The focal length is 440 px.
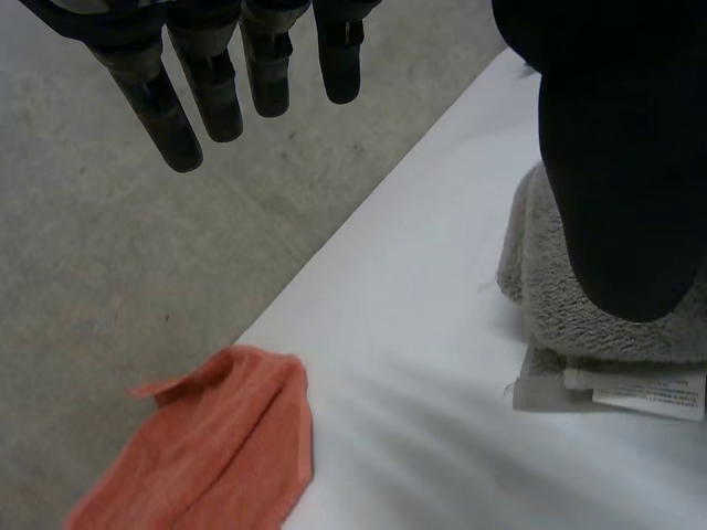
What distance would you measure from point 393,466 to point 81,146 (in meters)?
0.565

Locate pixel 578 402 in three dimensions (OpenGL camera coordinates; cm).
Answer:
(11.8, -7.1, -22.8)

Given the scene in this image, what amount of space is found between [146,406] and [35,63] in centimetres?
47.6

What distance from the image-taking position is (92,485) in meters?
0.587

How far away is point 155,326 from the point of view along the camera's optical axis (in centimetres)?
62.1

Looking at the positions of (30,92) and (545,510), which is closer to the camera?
(545,510)

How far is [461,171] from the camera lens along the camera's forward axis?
0.565m

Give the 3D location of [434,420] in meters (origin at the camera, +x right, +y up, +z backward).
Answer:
(0.053, -0.100, -0.284)

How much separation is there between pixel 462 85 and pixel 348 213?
382 millimetres

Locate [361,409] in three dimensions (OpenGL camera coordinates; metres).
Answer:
(0.006, -0.110, -0.340)

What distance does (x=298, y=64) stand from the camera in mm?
715

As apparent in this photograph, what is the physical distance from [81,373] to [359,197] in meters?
0.504

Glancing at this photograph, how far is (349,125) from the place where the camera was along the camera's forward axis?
0.765 metres

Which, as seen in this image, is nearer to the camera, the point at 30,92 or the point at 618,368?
the point at 618,368

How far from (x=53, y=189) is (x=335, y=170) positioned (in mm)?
412

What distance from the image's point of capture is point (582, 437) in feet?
0.700

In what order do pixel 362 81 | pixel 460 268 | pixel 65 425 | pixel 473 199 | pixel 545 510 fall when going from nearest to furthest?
pixel 545 510 < pixel 460 268 < pixel 473 199 < pixel 65 425 < pixel 362 81

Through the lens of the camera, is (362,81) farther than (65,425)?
Yes

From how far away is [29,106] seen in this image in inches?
21.30

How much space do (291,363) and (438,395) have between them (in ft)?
0.615

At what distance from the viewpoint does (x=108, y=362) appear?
0.593m

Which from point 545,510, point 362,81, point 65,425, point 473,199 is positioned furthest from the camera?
point 362,81

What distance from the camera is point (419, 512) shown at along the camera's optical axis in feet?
0.794
